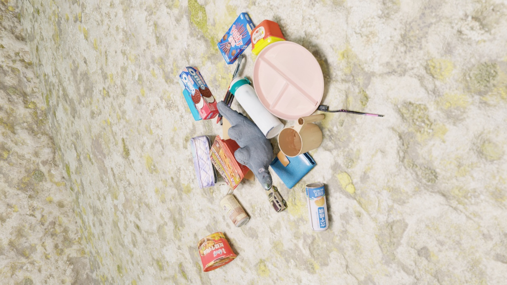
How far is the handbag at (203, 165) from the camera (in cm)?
135.8
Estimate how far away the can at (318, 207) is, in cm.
105.7
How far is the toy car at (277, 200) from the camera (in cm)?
118.5
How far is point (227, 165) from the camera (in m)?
1.174
